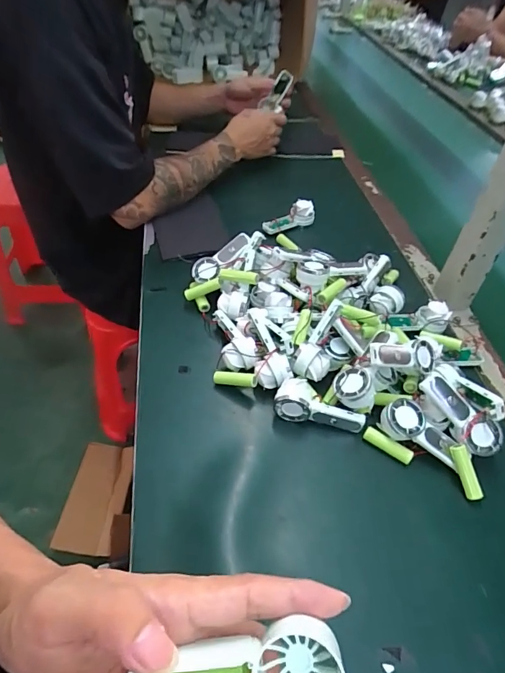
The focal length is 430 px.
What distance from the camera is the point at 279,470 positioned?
0.418 meters

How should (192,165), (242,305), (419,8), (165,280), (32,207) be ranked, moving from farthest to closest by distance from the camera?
(419,8) > (32,207) > (192,165) > (165,280) > (242,305)

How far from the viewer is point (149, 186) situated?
0.682m

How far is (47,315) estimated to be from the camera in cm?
166.0

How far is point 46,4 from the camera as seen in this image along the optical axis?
1.954ft

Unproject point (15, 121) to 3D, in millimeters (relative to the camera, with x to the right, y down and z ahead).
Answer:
(-378, -342, 678)

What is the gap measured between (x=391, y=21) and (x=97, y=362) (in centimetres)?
145.1

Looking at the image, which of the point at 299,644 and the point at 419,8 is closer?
the point at 299,644

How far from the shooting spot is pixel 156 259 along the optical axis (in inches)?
26.21

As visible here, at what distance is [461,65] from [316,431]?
4.321ft

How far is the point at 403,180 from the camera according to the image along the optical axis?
3.018 ft

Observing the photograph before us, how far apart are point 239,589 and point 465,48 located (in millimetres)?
1616

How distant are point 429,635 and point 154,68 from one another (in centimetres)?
156.2

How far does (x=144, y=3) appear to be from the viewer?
1.379 m

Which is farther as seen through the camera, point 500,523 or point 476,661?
point 500,523

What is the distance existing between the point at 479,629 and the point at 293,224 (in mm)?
576

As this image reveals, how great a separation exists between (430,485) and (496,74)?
1.396 m

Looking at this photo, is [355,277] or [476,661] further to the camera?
[355,277]

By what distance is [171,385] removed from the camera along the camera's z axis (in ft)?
1.660

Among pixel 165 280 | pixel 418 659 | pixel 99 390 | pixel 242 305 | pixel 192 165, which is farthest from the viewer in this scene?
pixel 99 390

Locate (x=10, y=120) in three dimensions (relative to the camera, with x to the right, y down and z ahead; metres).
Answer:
(-0.390, -0.348, 0.687)

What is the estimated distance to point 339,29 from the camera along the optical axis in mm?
1426

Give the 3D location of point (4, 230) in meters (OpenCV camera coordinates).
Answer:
(-0.847, -0.364, 1.457)
